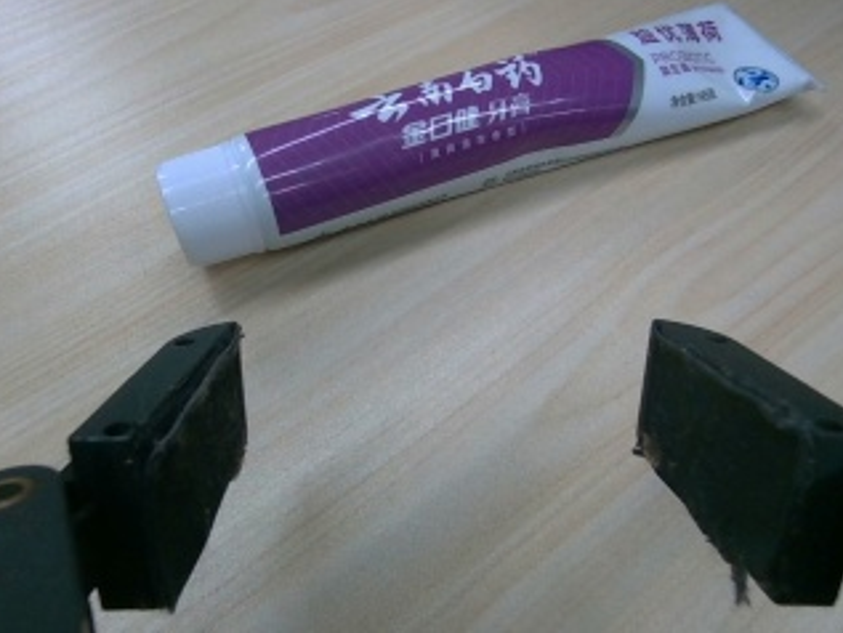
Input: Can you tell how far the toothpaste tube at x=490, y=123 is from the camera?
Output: 149 millimetres from the camera.
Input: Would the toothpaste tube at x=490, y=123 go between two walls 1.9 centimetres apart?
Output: no
